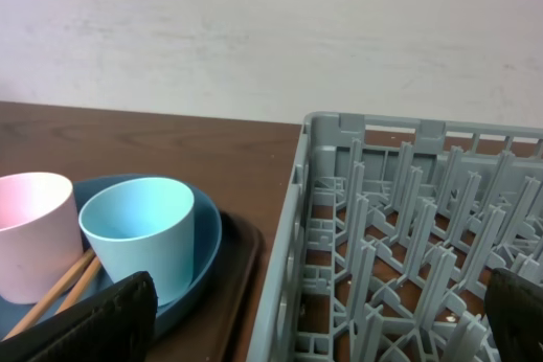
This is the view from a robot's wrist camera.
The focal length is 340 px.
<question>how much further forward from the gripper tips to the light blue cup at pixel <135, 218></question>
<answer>About 16.6 cm along the axis.</answer>
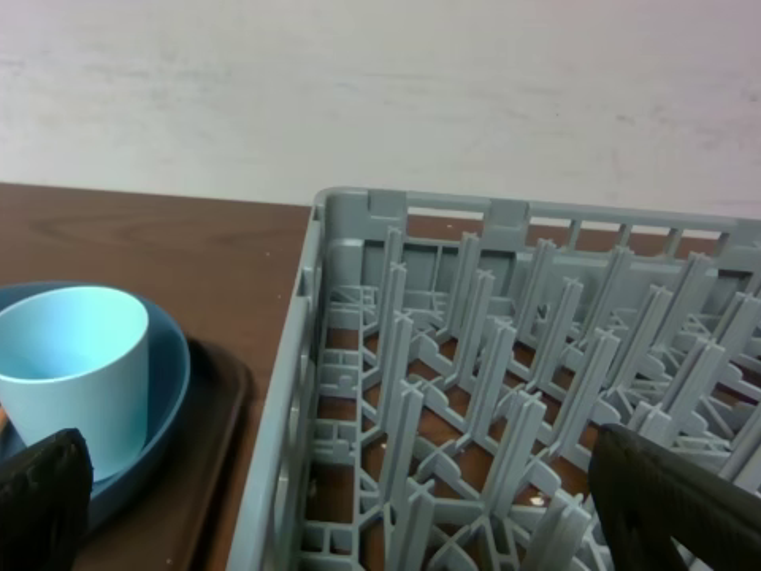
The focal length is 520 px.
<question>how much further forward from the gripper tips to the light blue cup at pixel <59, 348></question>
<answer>About 16.6 cm along the axis.</answer>
